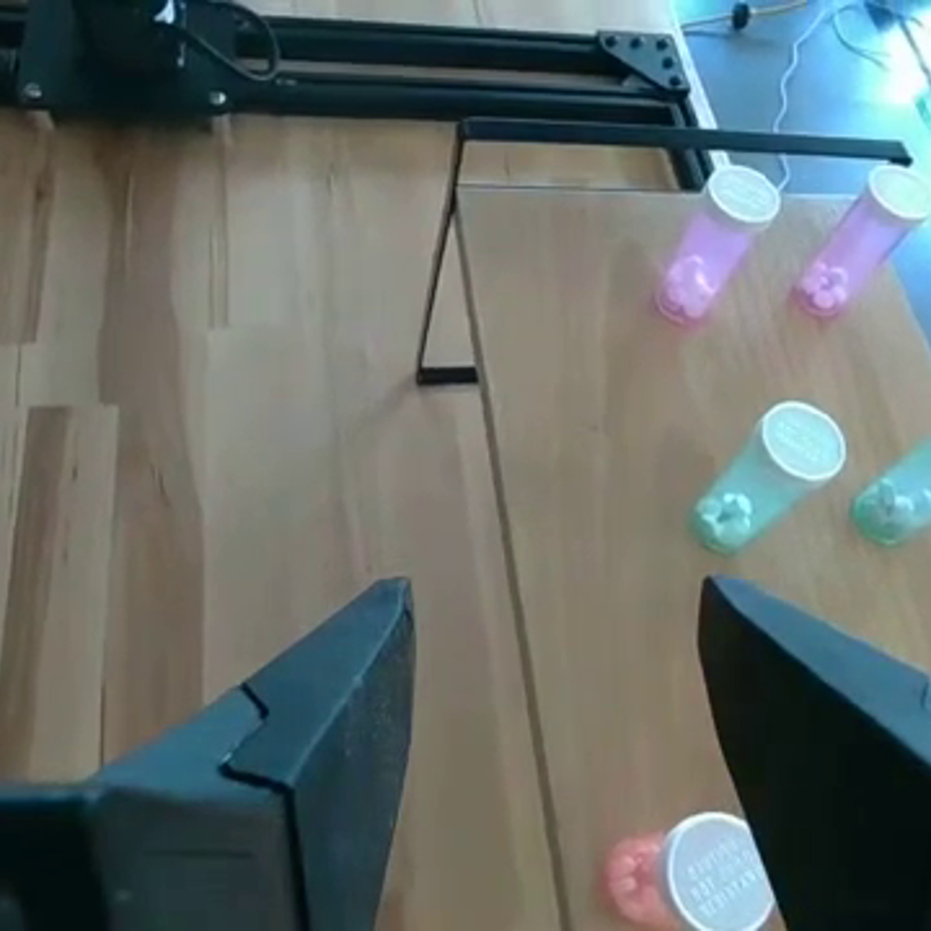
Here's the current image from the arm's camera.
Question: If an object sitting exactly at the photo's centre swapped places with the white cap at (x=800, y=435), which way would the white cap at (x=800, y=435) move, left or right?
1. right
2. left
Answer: 2

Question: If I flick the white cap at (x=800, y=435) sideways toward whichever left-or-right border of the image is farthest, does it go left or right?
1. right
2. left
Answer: 2

